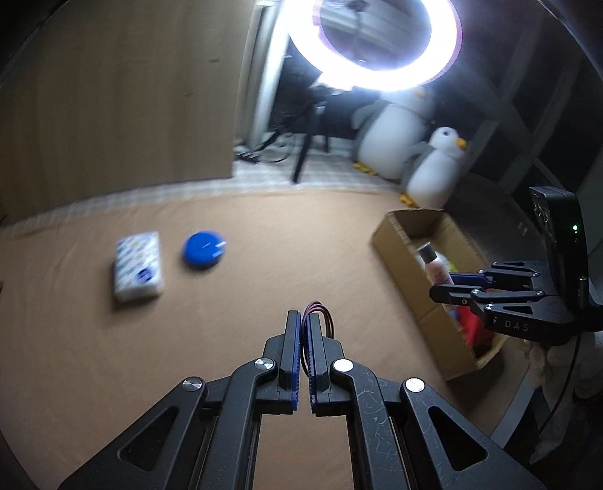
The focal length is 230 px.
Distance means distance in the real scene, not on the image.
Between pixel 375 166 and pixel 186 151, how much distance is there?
1.356 ft

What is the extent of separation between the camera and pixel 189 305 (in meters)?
0.23

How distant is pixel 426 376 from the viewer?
0.792ft

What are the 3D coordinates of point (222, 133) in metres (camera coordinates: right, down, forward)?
(-0.130, -0.196, 0.324)

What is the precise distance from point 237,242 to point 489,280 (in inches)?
11.85

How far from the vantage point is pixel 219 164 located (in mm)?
360

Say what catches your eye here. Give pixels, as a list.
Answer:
- bright ring light [376,48]

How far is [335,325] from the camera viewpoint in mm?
262

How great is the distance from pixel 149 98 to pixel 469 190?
102.6cm

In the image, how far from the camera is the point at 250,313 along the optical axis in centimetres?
24.7

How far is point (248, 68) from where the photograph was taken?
0.33 meters

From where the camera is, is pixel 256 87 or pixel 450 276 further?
pixel 256 87

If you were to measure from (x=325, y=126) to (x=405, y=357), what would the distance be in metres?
0.55

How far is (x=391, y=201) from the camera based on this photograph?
18.28 inches

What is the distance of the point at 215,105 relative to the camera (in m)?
0.29

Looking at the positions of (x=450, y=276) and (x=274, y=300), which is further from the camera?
(x=274, y=300)

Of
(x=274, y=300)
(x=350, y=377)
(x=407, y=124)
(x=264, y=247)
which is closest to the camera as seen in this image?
(x=350, y=377)

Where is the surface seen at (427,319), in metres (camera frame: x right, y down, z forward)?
(0.166, 0.086, 0.266)
